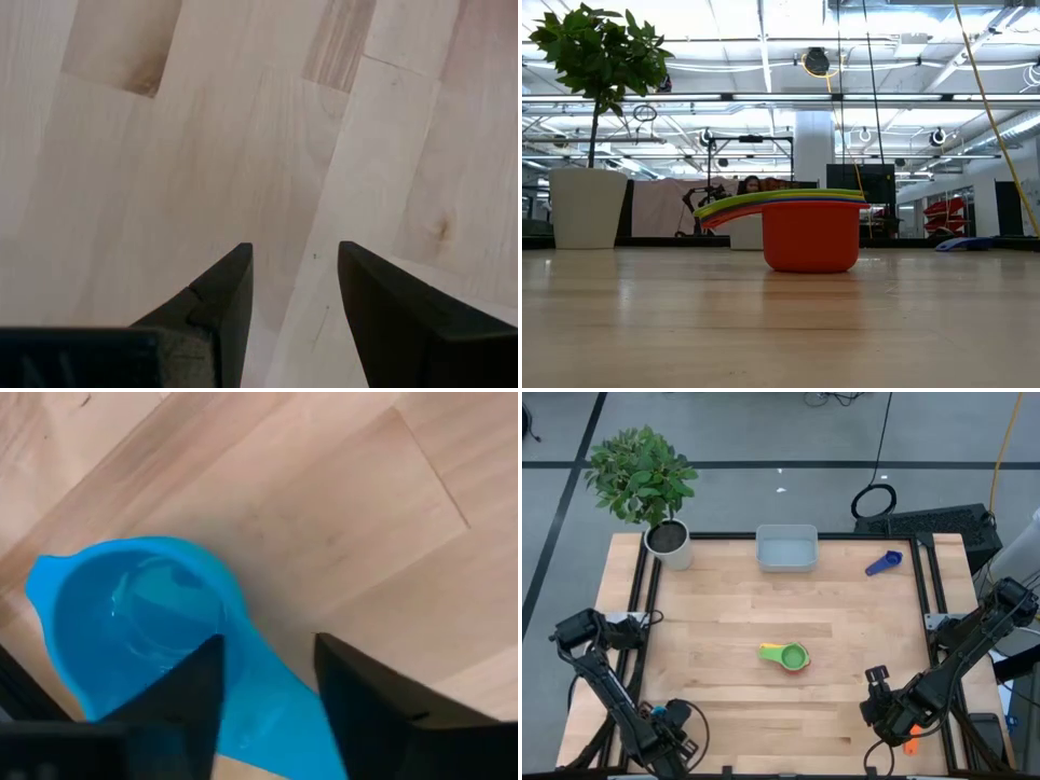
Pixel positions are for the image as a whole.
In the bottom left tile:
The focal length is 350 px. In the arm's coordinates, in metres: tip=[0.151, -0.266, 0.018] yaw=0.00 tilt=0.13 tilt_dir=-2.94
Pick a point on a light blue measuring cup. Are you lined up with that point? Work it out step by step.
Light blue measuring cup: at (142, 617)
Spot straight below the gripper: (272, 609)
Offset right in the picture ~ -0.048 m
Offset up in the picture ~ 0.000 m
Picture right, in the arm's axes = (cos(yaw), sin(yaw)) = (cos(0.00), sin(0.00)) = (1.000, 0.000)
Picture up, in the arm's axes = (-sin(yaw), cos(yaw)) = (0.000, 1.000)
Move = offset right * picture right + offset up * picture up = -0.048 * (1.000, 0.000) + 0.000 * (0.000, 1.000) = (-0.048, 0.000) m
New position = tip + move = (0.151, -0.266) + (-0.048, 0.000) = (0.103, -0.266) m
Length of the move = sqrt((-0.048)**2 + 0.000**2) = 0.048 m
Lined up (within 0.02 m)? 0.048 >= 0.02, so no
